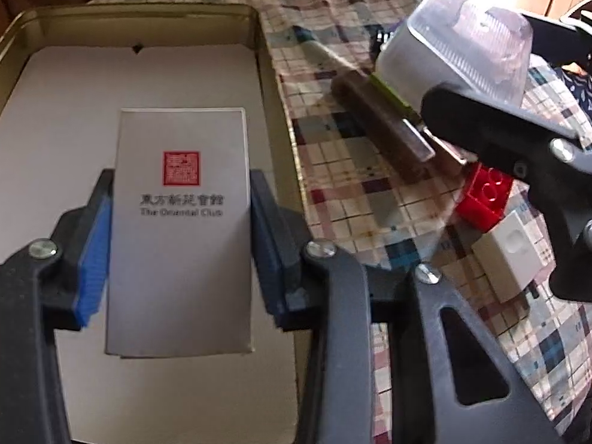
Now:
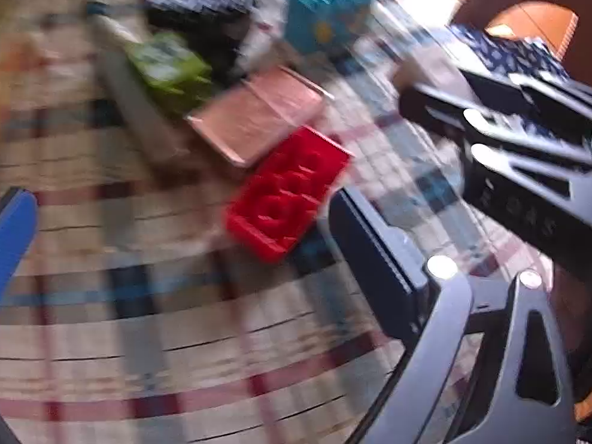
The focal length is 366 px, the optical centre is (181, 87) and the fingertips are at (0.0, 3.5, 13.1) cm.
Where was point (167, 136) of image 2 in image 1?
[421, 141]
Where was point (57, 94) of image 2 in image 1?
[302, 107]
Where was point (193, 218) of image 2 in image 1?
[434, 203]
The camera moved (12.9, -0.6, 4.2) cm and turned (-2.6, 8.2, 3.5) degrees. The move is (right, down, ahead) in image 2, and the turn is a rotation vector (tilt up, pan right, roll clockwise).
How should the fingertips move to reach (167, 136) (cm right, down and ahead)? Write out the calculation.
Same point in image 1: (421, 141)
Lens distortion: too large to triangulate
Depth by eye ~ 16.9 cm
Right of the camera = (x - centre x) * depth / focal length = (167 - 181) * 16.9 / 366 = -0.6 cm
Down from the camera = (y - centre y) * depth / focal length = (136 - 87) * 16.9 / 366 = 2.3 cm
From the fingertips = (right, down, depth) - fingertips = (-0.6, 2.3, 16.9) - (0.0, 3.5, 13.1) = (-0.6, -1.2, 3.8) cm
Between the fingers? no
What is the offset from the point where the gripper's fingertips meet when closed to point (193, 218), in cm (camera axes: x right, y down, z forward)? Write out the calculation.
Same point in image 1: (434, 203)
Lens distortion: too large to triangulate
Depth by eye ~ 16.4 cm
Right of the camera ~ 0.6 cm
Down from the camera ~ 6.2 cm
From the fingertips = (right, down, depth) - fingertips = (0.6, 6.2, 16.4) - (0.0, 3.5, 13.1) = (0.6, 2.7, 3.3) cm
Between the fingers? no
